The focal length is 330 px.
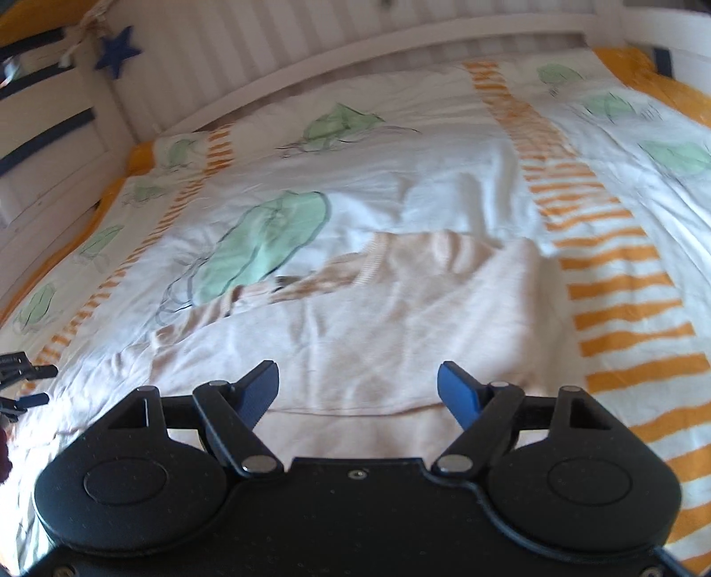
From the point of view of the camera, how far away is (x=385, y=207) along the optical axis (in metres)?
0.39

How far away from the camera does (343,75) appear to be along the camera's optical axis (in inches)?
35.44

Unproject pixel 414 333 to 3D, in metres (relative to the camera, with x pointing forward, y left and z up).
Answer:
(0.224, -0.038, -0.030)

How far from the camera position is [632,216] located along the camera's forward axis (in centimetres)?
23.6

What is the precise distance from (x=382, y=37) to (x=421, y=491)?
1.09 meters

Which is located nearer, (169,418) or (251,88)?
(169,418)

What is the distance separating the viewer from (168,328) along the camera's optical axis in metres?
0.36

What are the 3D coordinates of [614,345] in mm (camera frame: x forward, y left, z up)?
(162, -162, -35)

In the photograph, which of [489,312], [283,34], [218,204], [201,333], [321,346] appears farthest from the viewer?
[283,34]

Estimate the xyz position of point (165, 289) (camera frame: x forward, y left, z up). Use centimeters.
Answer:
(47.6, 31.4, 0.1)

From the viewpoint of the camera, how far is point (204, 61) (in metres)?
0.90

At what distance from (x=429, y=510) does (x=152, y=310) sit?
1.680 ft

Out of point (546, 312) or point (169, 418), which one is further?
point (546, 312)

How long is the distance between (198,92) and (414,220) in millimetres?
1144

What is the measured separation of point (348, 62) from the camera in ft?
2.79

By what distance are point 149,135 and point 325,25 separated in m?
0.86

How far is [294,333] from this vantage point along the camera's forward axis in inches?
10.29

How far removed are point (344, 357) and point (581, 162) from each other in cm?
39.6

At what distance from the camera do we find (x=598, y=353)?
0.16 m

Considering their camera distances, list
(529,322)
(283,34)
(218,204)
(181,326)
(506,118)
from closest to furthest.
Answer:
(529,322), (181,326), (506,118), (218,204), (283,34)

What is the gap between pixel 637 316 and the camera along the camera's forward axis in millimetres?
167

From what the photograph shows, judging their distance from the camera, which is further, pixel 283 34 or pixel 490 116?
pixel 283 34

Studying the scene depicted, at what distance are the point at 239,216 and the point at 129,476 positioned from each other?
0.58 m
